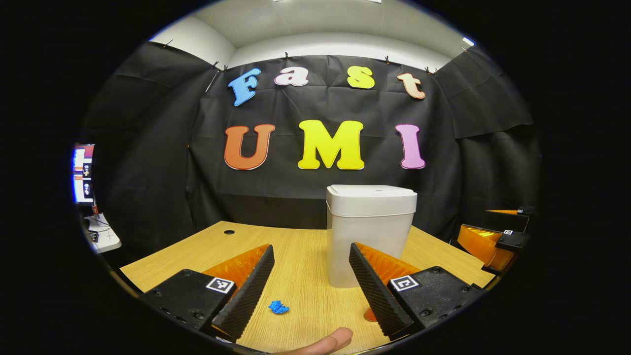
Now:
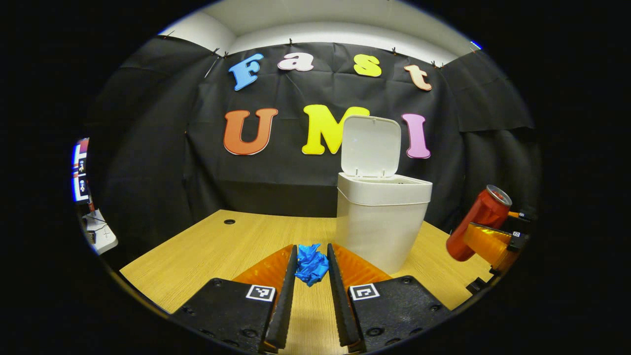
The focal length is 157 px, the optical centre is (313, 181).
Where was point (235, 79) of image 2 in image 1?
[234, 94]
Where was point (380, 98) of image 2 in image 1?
[373, 111]
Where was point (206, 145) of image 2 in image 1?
[208, 159]
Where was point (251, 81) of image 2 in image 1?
[249, 97]
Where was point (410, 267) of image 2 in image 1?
hidden
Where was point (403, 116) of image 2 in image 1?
[397, 127]
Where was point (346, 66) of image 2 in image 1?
[340, 79]
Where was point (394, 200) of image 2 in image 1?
[372, 214]
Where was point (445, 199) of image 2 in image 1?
[444, 207]
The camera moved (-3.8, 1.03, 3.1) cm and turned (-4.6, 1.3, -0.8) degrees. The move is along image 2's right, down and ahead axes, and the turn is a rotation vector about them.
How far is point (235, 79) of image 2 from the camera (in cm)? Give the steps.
Match in image 1: (234, 94)
Lens distortion: too large to triangulate
Estimated depth ≈ 64.4 cm
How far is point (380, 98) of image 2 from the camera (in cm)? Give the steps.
Match in image 1: (373, 111)
Lens distortion: too large to triangulate
Estimated depth ≈ 70.9 cm
